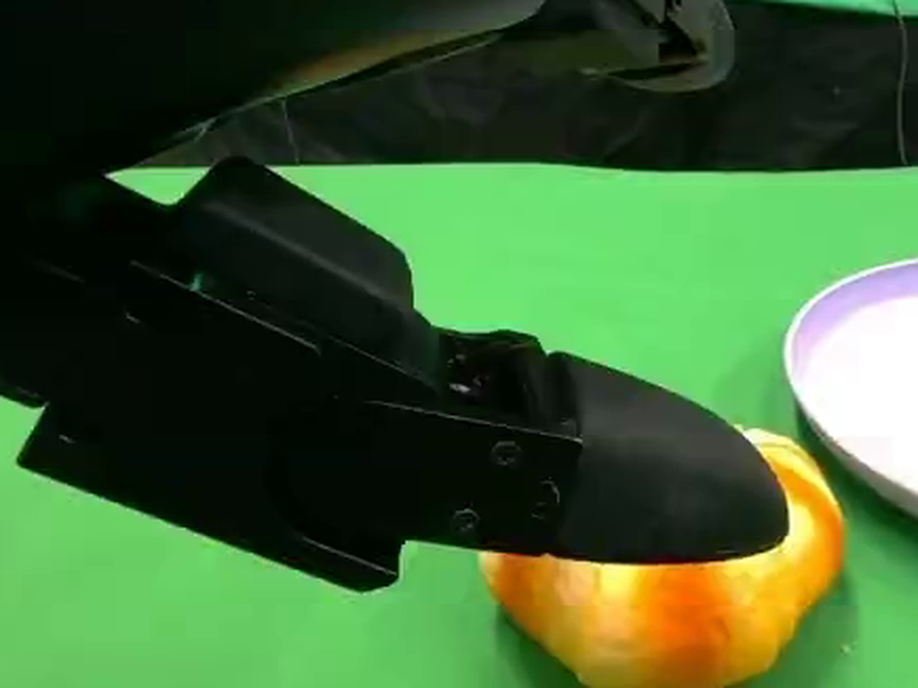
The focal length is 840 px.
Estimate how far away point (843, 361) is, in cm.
34.6
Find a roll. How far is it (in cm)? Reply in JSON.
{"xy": [672, 602], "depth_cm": 20.5}
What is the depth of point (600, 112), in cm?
100.7
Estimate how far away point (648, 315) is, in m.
0.42
